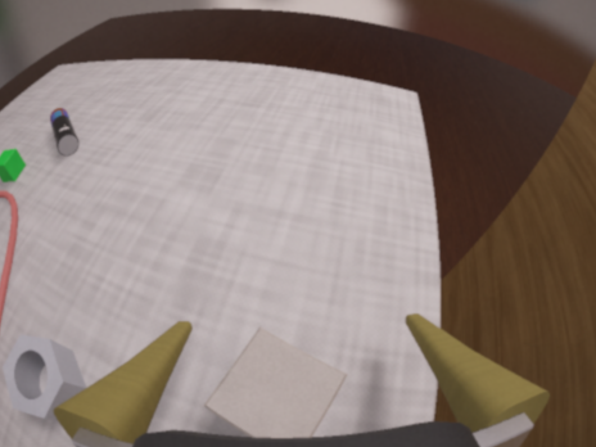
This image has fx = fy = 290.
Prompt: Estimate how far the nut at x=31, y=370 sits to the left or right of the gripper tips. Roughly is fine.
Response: 14 centimeters to the left

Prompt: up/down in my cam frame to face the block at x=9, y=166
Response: up

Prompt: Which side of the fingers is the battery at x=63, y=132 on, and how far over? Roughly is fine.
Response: 20 centimeters to the left

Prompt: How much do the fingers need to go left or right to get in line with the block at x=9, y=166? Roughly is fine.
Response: 25 centimeters to the left

